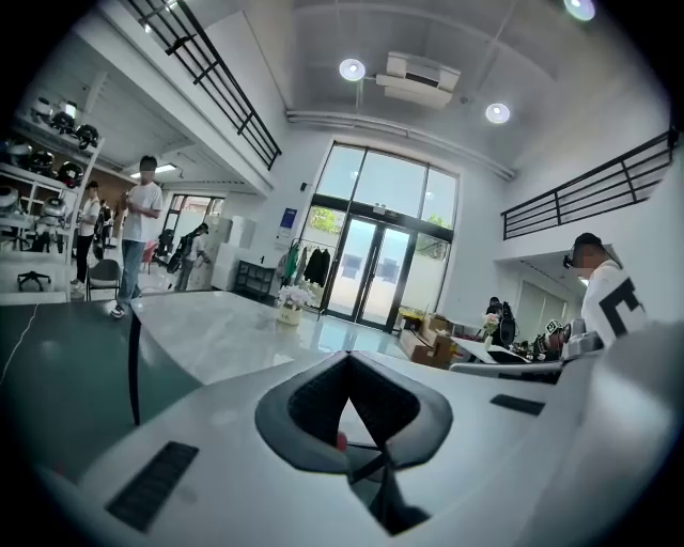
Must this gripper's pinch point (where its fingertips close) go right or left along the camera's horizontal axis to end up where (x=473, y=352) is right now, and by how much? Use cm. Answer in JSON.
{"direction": "right", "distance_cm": 93.3}

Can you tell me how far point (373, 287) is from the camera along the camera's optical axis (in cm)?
353.9

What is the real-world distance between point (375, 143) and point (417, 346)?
180.45 inches

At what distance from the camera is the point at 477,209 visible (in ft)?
10.33

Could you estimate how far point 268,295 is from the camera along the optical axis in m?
3.26

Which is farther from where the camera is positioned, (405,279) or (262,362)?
(405,279)

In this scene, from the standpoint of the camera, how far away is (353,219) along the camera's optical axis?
3612mm

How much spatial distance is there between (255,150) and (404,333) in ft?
16.18

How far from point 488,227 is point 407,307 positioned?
9.360 ft

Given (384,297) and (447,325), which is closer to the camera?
(447,325)

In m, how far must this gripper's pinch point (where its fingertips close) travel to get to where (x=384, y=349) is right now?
2.76

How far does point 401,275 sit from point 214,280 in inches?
161.26

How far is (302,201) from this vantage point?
3340mm

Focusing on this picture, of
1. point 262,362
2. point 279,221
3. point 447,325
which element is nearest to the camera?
point 262,362

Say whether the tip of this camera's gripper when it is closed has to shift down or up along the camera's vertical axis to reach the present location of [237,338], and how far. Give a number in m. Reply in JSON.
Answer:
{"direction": "down", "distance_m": 0.170}

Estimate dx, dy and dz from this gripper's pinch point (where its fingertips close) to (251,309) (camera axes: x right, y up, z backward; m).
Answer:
(-0.508, -0.138, -0.667)

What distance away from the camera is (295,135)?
3.42 m

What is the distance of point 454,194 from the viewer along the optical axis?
3.48 metres

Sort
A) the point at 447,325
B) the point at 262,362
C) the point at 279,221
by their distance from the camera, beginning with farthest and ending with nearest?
1. the point at 279,221
2. the point at 447,325
3. the point at 262,362

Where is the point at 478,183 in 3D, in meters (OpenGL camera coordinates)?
(3.423, 2.341, -3.155)

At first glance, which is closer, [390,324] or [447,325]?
[447,325]

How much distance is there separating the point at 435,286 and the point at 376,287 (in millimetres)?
1376

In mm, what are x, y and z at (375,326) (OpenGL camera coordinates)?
(666, -1191, -3489)

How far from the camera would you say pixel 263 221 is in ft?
11.06

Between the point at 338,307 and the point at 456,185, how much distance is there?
4.38 m

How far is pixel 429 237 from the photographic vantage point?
137.01 inches

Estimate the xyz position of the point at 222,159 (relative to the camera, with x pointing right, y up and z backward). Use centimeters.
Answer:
(-197.7, 183.3, -189.6)
